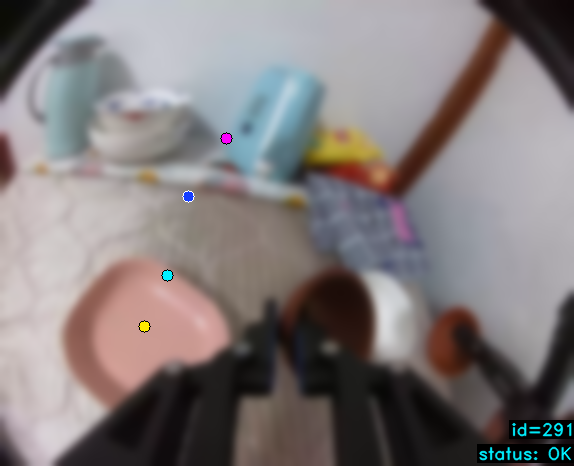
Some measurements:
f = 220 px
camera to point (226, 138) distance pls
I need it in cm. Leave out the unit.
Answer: 44.2
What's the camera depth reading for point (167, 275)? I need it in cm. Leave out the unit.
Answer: 18.9
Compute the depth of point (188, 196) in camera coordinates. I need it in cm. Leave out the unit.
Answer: 30.3
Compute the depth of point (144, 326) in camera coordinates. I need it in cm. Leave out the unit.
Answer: 17.1
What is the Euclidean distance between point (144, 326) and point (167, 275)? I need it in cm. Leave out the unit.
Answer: 5.7
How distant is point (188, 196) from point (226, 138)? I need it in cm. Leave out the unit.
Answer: 22.1
